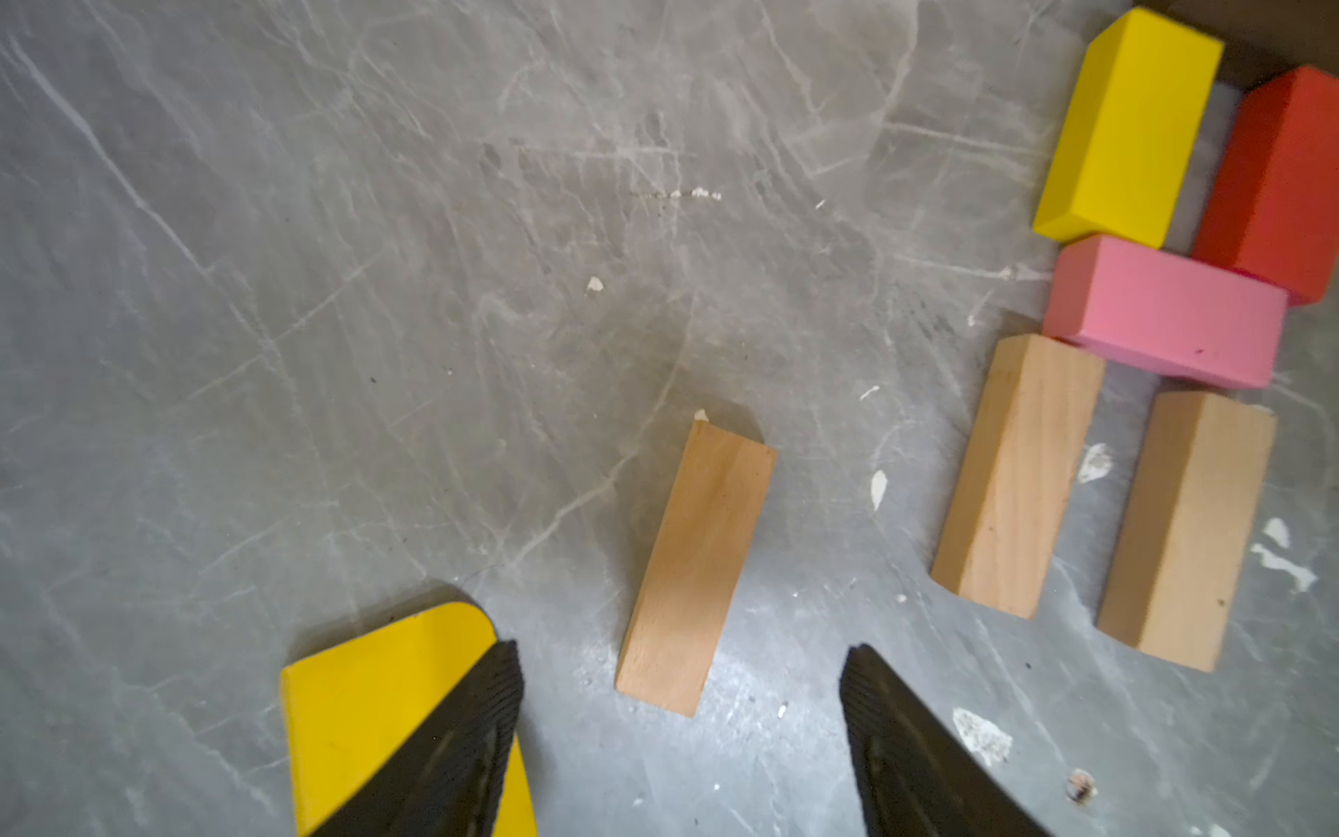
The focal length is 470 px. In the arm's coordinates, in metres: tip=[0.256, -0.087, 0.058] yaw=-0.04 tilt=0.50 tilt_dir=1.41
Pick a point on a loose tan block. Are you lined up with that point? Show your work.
Loose tan block: pixel (695, 566)
Going straight down, the gripper lands at: (665, 601)
Offset right in the picture ≈ 0.009 m
Offset up in the picture ≈ 0.009 m
Picture right, in the arm's axes = (cos(yaw), sin(yaw)) = (cos(-0.04), sin(-0.04)) = (0.999, -0.040)
Picture up, in the arm's axes = (-sin(yaw), cos(yaw)) = (0.040, 0.999)
Move = offset right · picture right + offset up · picture up = 0.009 · (0.999, -0.040) + 0.009 · (0.040, 0.999) = (0.009, 0.009) m
Target = tip + move = (0.256, -0.087) + (0.009, 0.009) = (0.265, -0.078) m
Distance to move = √(0.009² + 0.009²) = 0.013 m
Lined up (within 0.02 m)? 0.013 < 0.02, so yes
